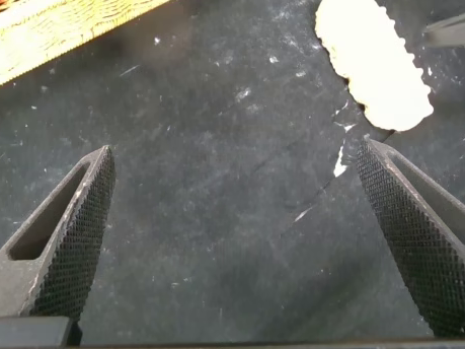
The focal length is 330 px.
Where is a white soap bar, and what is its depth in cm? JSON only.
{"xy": [372, 60], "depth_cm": 30.2}
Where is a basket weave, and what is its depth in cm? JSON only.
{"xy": [39, 18], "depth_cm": 21.7}
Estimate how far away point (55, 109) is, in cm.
26.5
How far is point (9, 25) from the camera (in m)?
0.204
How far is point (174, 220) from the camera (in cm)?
27.0
